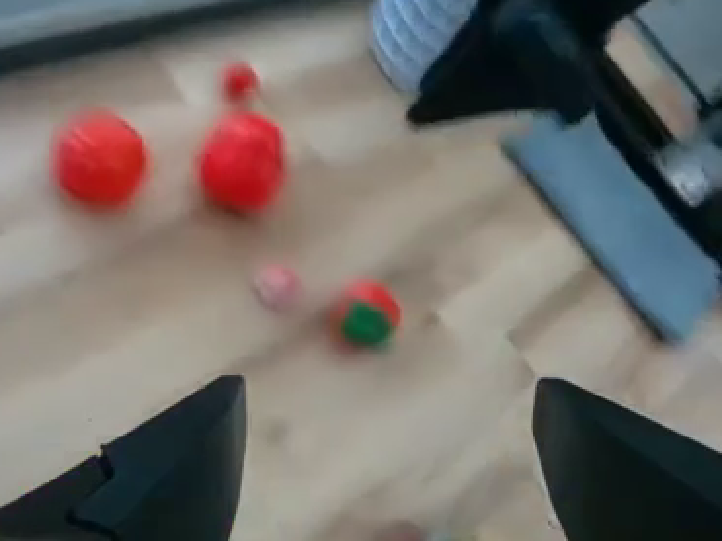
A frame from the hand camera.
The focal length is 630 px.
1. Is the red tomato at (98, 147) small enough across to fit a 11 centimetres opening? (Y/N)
Y
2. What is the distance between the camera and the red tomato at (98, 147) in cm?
35.9
